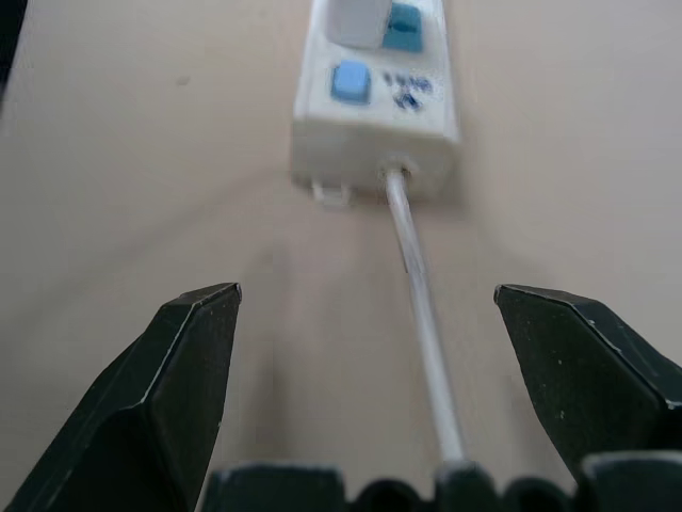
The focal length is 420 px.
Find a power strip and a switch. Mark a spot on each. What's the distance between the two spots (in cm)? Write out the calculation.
Power strip: pixel (375, 112), depth ≈ 14.8 cm
Switch: pixel (352, 80), depth ≈ 14.8 cm
Gap in the image plane ≈ 1.4 cm
Depth gap = 14.8 − 14.8 = 0.0 cm
Total distance = √(gap in the image plane² + depth gap²) = √(1.4² + 0.0²) = 1.4 cm
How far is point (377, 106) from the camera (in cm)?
15.0
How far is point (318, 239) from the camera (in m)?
0.166
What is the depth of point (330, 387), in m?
0.135
